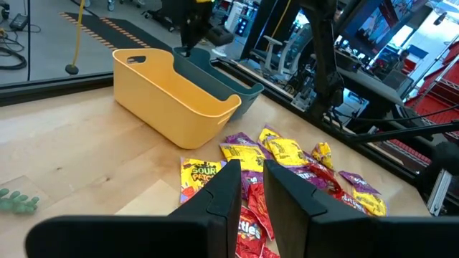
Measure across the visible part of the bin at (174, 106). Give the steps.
Real size ≈ 19.5 cm
Edge pixels: (114, 61), (220, 129)
Apparent size = sqrt((220 - 114)^2 + (129 - 61)^2) = 126 px
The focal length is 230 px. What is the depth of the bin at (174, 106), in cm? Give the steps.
Distance from the camera = focal length * real size / apparent size = 230 * 19.5 / 126 = 35.6 cm
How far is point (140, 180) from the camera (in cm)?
28.6
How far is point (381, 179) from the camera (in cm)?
61.8
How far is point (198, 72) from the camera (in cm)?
47.3
